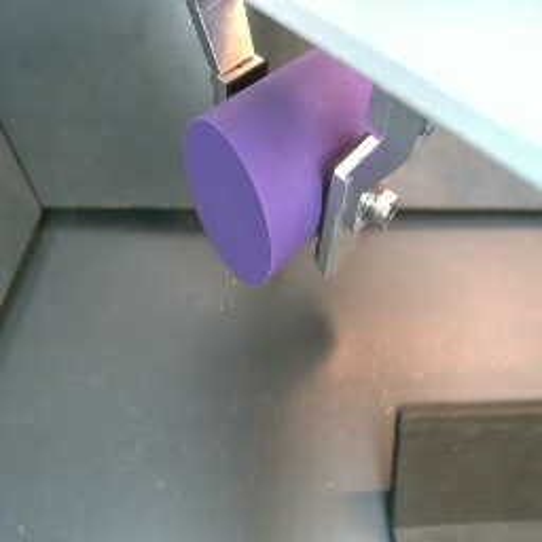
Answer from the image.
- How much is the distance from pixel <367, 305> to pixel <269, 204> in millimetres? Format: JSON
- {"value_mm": 114}
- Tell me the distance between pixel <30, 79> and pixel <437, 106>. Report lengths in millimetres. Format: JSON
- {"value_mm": 250}
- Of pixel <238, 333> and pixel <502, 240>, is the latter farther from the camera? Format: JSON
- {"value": true}
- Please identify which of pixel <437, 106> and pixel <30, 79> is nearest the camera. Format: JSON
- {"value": "pixel <437, 106>"}
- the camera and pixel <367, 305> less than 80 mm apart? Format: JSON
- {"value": false}
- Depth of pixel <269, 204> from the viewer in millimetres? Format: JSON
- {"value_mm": 115}
